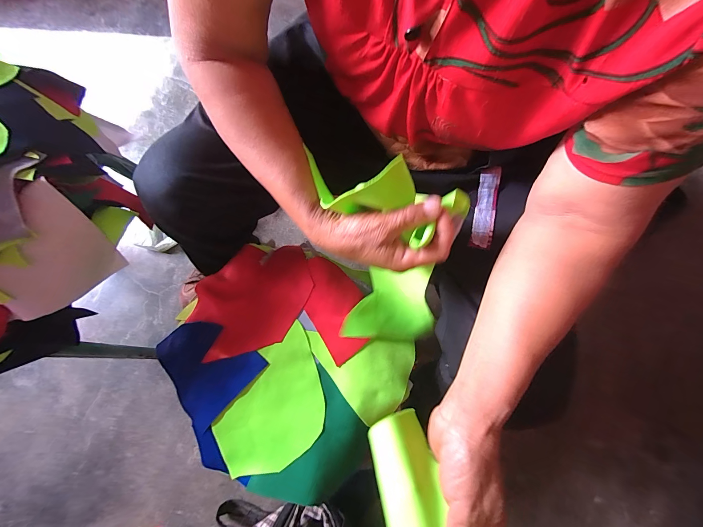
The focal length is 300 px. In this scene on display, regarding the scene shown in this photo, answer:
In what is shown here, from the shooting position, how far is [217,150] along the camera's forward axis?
1.110ft

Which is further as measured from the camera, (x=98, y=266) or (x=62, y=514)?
(x=62, y=514)

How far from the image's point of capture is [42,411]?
67.9cm

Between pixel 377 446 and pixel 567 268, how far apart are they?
227 millimetres

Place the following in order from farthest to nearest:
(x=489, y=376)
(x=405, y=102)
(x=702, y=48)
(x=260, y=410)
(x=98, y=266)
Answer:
1. (x=260, y=410)
2. (x=98, y=266)
3. (x=405, y=102)
4. (x=489, y=376)
5. (x=702, y=48)

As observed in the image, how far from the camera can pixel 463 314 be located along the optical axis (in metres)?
0.334

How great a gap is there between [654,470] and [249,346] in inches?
32.76

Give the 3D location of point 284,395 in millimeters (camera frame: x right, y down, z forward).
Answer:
(-88, 175, 400)

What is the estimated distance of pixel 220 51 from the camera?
264 mm

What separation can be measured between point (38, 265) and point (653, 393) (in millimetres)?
1066

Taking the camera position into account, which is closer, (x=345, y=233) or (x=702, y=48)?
(x=702, y=48)

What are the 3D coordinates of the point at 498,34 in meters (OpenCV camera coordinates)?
(0.093, -0.145, 0.191)

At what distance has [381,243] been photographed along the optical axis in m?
0.278

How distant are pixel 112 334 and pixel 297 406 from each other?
60.0 cm

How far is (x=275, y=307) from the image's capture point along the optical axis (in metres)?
0.420

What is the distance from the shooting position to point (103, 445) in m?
0.660

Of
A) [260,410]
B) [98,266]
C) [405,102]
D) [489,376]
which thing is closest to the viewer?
[489,376]

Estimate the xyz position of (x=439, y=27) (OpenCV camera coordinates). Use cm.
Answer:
(6.1, -16.3, 21.0)

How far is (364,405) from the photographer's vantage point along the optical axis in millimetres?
403

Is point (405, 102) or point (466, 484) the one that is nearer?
point (466, 484)

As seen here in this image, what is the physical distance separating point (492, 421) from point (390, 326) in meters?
0.218

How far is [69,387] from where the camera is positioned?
699mm

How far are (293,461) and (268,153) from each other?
0.365m
